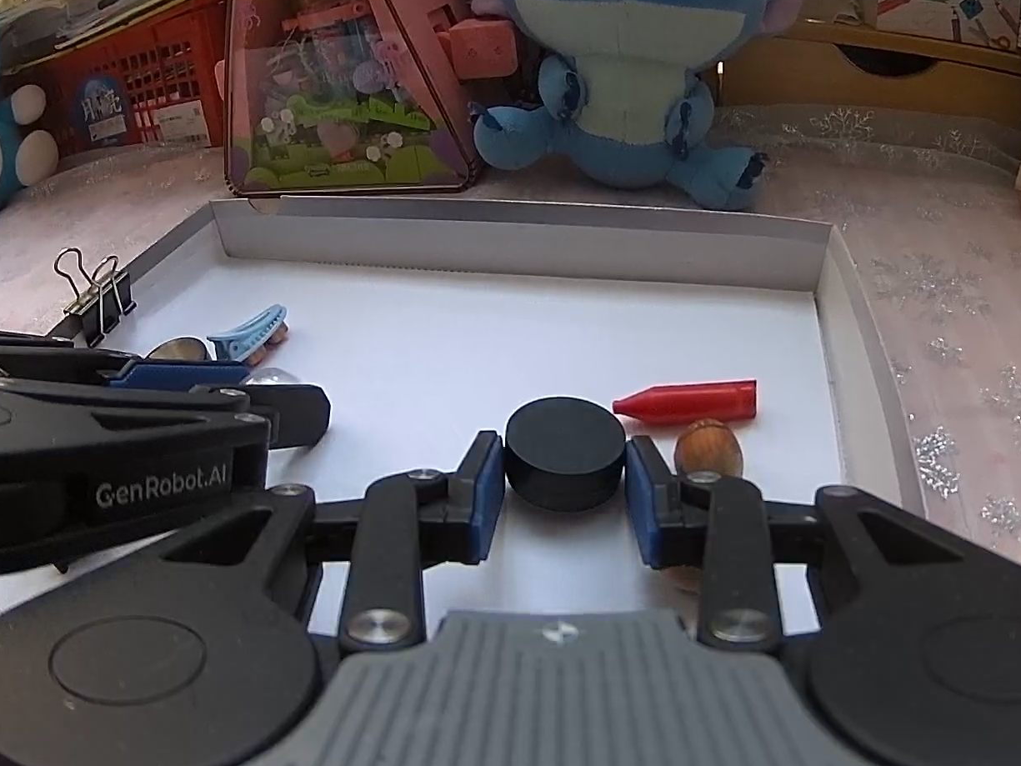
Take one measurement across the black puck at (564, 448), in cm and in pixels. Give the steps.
Physical span ≈ 2.9 cm
Edges: (558, 511), (569, 397)
Apparent span = √((569 − 558)² + (511 − 397)²) = 115 px
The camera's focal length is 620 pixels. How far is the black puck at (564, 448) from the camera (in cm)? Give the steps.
Depth = focal length × physical span ÷ apparent span = 620 × 2.9 ÷ 115 = 15.6 cm
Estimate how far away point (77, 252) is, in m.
0.324
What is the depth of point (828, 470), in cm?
16.7
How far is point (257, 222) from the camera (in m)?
0.281
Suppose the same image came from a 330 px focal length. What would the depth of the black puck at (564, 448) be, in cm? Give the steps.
Depth = focal length × physical span ÷ apparent span = 330 × 2.9 ÷ 115 = 8.3 cm
